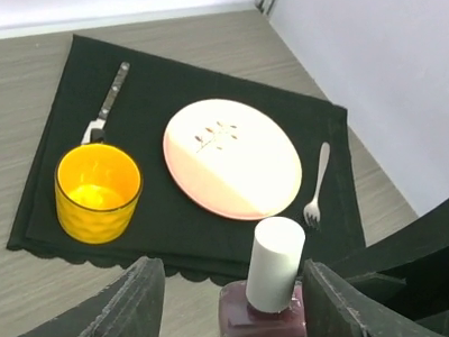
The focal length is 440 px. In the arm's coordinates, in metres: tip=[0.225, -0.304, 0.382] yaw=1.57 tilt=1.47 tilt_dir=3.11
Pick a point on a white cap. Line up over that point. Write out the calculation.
White cap: pixel (280, 236)
Going straight down, the gripper lands at: (232, 273)
Offset right in the picture ≈ 0.006 m
Offset up in the picture ≈ 0.002 m
Picture right, in the arm's axes = (cos(yaw), sin(yaw)) = (cos(1.57), sin(1.57)) = (0.001, 1.000)
Picture up, in the arm's axes = (-sin(yaw), cos(yaw)) = (-1.000, 0.001)
Move = offset right · picture right + offset up · picture up = 0.006 · (0.001, 1.000) + 0.002 · (-1.000, 0.001) = (-0.002, 0.006) m
Target = tip + move = (0.225, -0.304) + (-0.002, 0.006) = (0.223, -0.298) m
Distance to move = √((-0.002)² + 0.006²) = 0.006 m
Lined up before the move (within 0.02 m)? 0.006 < 0.02, so yes
